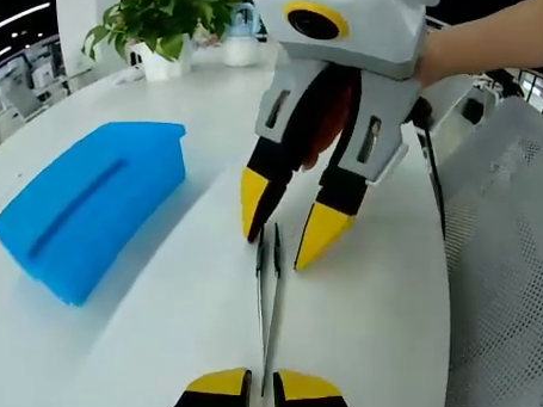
Are the camera and the tweezers at (260, 285) separated by more than 7 centimetres? True or false? -> true
Need to know how much deeper pixel (78, 298) is than pixel (123, 404). (in centimeters) No need to be exact. Write numbers in words. -> four centimetres
What's the depth of pixel (62, 283) in this frame? (in centimeters) No need to be exact. Write numbers in words. -> eleven centimetres
What distance is pixel (87, 365) from the camera at? (in centimeters) No need to be exact. Write numbers in words. -> ten centimetres
Camera-to-pixel (460, 227) range? (in centimeters) No need to be exact. Write numbers in words. -> twenty centimetres
